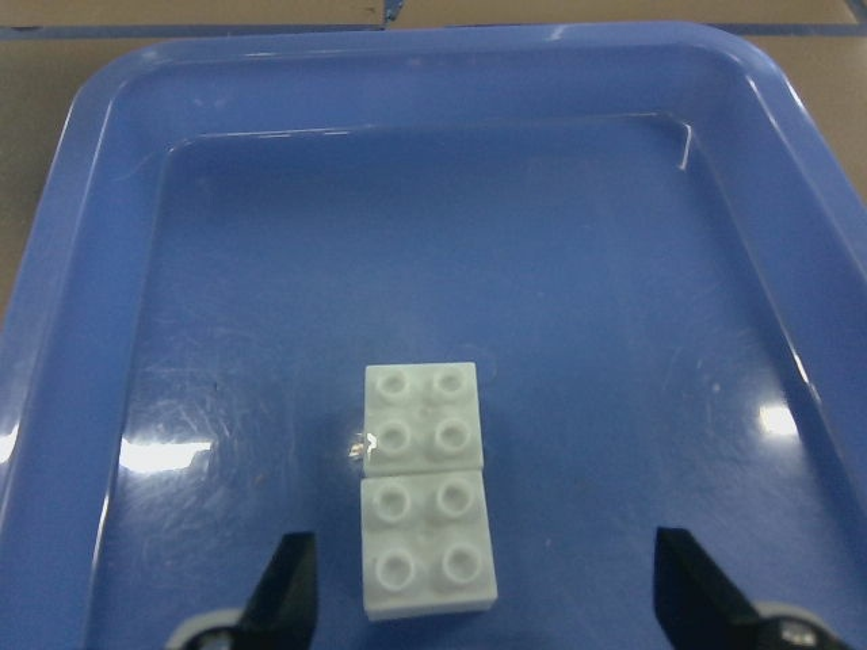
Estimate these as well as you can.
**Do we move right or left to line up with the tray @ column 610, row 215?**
Right.

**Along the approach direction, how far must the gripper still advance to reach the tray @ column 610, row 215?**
92 mm.

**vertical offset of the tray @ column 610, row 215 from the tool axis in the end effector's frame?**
Up: 90 mm.

